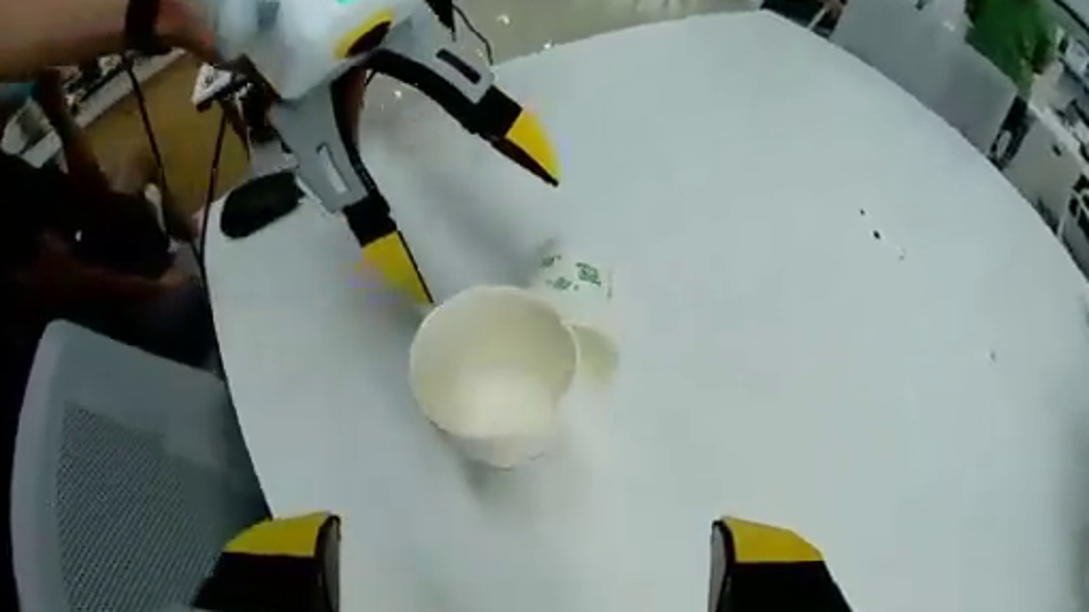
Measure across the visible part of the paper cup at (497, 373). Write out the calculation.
True span: about 7.3 cm
Opposite edges: (411, 346), (563, 395)
Apparent span = sqrt((563 - 411)^2 + (395 - 346)^2) = 160 px
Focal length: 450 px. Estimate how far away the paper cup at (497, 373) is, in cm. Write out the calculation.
Distance = focal length * true span / apparent span = 450 * 7.3 / 160 = 20.5 cm
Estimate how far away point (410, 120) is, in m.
0.491
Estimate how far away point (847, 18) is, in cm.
63.2
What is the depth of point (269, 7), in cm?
11.3
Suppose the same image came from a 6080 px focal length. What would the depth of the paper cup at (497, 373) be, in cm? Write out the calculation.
Distance = focal length * true span / apparent span = 6080 * 7.3 / 160 = 277.4 cm
